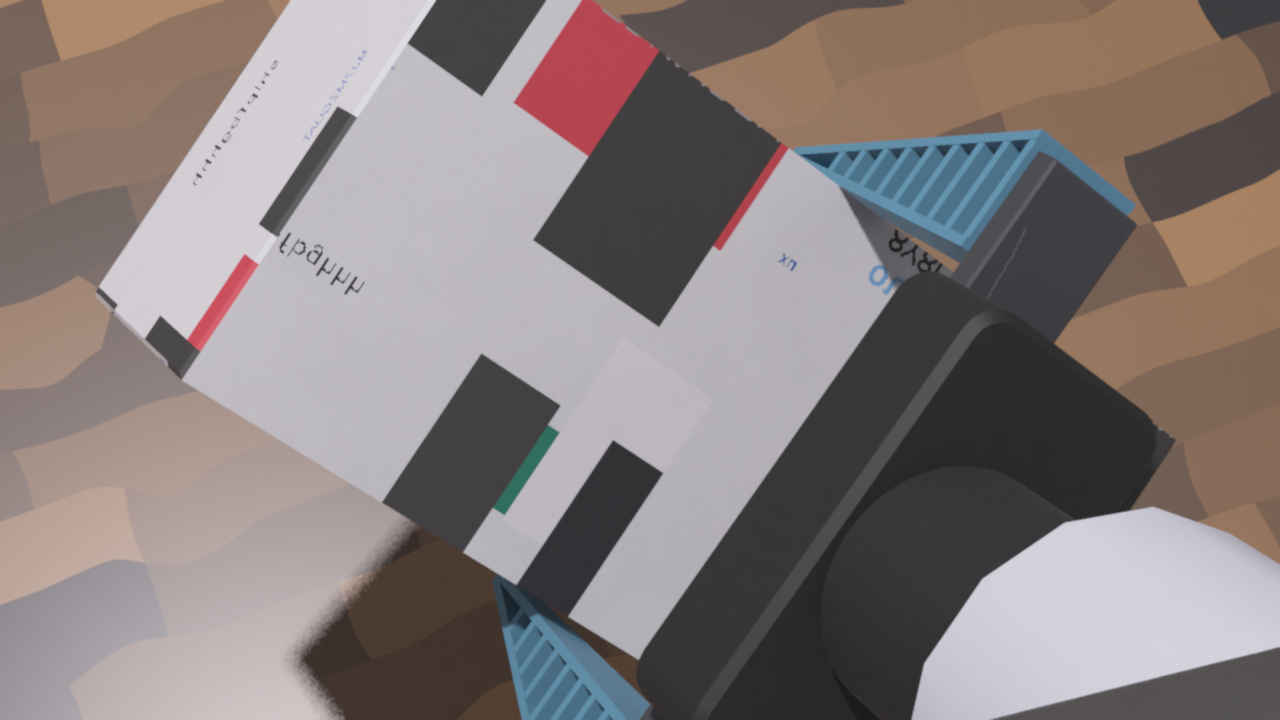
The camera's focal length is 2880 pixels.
(1) For my depth test, please say which of the surface at (831, 141) and the surface at (503, 373) is the farther object.
A: the surface at (503, 373) B: the surface at (831, 141)
Solution: B
(2) For my depth test, please say which of the surface at (153, 67) and the surface at (565, 289) is the farther object.
A: the surface at (153, 67) B: the surface at (565, 289)
Solution: A
(3) For my depth test, please say which of the surface at (562, 201) and the surface at (133, 85) is the farther object.
A: the surface at (562, 201) B: the surface at (133, 85)
Solution: B
(4) Say the depth of the surface at (619, 561).
A: 50.3 cm B: 23.5 cm
Solution: A
(5) distance from the surface at (503, 373) to the surface at (619, 561)?
A: 2.4 cm B: 4.2 cm C: 7.4 cm D: 13.0 cm
Solution: B
